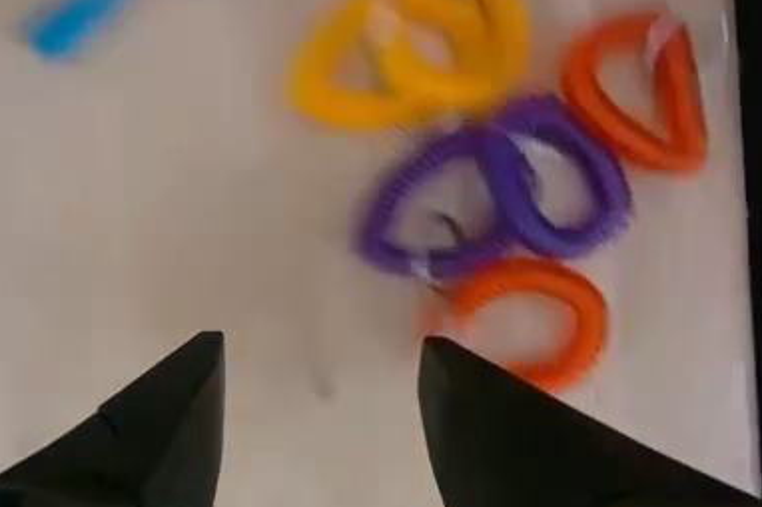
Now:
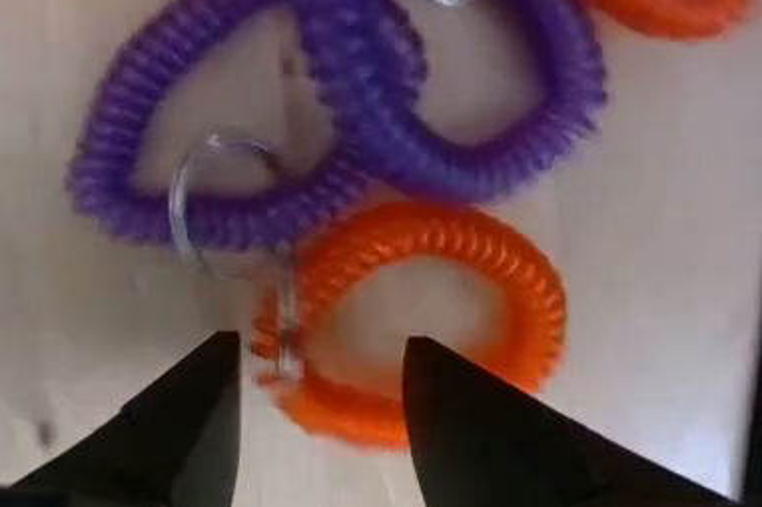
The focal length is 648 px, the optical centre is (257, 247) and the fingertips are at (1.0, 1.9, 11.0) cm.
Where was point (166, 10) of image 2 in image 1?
[410, 155]
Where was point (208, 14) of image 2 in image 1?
[435, 154]
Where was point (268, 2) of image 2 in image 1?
[461, 153]
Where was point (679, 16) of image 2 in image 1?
[671, 166]
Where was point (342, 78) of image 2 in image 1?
[501, 190]
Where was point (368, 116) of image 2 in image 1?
[514, 211]
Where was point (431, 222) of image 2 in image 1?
[534, 271]
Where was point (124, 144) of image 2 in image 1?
[380, 217]
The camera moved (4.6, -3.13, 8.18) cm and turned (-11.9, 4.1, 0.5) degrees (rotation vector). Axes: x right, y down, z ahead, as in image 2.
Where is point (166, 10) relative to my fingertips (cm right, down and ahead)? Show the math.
In image 1: (410, 155)
Lens distortion: small
With the camera's turn undone = (410, 155) rotated by (11.9, -4.1, -0.5) degrees = (367, 13)
Shift in x = 367 - 166 = 201 px
Pixels from centre = 367 - 257 = 110 px
Depth = (focal length · move right - pixels from centre · move ahead) / shift = (648 · 4.6 - 110 · 8.18) / 201 = (2980.8 - 899.8) / 201 = 2081 / 201 = 10.4 cm
Right of the camera = (x - centre x) · depth / focal length = (166 - 257) · 10.4 / 648 = -1.5 cm
Down from the camera = (y - centre y) · depth / focal length = (10 - 247) · 10.4 / 648 = -3.8 cm
Offset = (right, down, depth) - fingertips = (-1.5, -3.8, 10.4) - (1.0, 1.9, 11.0) = (-2.5, -5.7, -0.6) cm
Between the fingers? no
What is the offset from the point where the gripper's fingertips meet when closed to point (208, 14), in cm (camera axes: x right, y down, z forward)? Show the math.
In image 1: (435, 154)
Lens distortion: small
With the camera's turn undone = (435, 154) rotated by (11.9, -4.1, -0.5) degrees = (393, 12)
Shift in x = 393 - 208 = 185 px
Pixels from centre = 393 - 257 = 136 px
Depth = (focal length · move right - pixels from centre · move ahead) / shift = (648 · 4.6 - 136 · 8.18) / 185 = (2980.8 - 1112.48) / 185 = 1868.32 / 185 = 10.1 cm
Right of the camera = (x - centre x) · depth / focal length = (208 - 257) · 10.1 / 648 = -0.8 cm
Down from the camera = (y - centre y) · depth / focal length = (14 - 247) · 10.1 / 648 = -3.6 cm
Offset = (right, down, depth) - fingertips = (-0.8, -3.6, 10.1) - (1.0, 1.9, 11.0) = (-1.8, -5.5, -0.9) cm
Between the fingers? no
